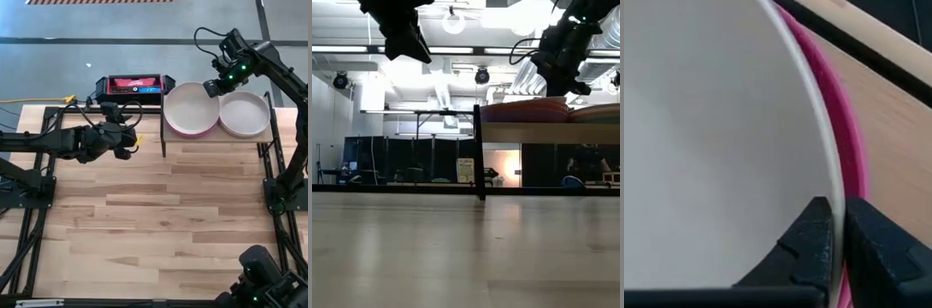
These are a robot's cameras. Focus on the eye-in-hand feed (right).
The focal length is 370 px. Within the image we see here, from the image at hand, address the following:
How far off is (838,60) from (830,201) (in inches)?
3.87

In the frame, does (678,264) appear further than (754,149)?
Yes

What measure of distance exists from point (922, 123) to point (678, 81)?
0.110 metres

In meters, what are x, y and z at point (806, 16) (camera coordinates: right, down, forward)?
(0.025, -0.120, 0.318)

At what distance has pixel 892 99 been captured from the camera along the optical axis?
0.169m

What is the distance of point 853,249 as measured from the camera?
0.086m

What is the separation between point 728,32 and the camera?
131 mm

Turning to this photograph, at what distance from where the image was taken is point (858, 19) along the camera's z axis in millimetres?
310

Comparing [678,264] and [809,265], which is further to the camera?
[678,264]

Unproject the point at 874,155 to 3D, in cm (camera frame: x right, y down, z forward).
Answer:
(4.6, 0.0, 17.3)

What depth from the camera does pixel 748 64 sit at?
0.129 metres

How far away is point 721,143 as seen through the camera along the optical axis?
15.2 cm

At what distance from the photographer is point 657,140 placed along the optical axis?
173mm

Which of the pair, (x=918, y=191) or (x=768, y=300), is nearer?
(x=768, y=300)

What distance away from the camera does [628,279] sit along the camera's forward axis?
7.18 inches

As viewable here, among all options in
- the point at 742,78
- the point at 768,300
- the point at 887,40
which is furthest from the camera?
the point at 887,40

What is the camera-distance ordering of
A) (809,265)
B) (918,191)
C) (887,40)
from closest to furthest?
1. (809,265)
2. (918,191)
3. (887,40)

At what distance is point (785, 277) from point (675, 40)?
0.119 m

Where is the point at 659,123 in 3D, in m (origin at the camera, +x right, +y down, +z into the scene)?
(-0.053, -0.014, 0.171)

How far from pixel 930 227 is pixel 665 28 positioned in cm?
14.4

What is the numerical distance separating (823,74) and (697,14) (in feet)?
0.171

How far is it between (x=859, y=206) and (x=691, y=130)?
3.58 inches

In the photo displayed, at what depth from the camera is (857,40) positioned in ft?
1.007
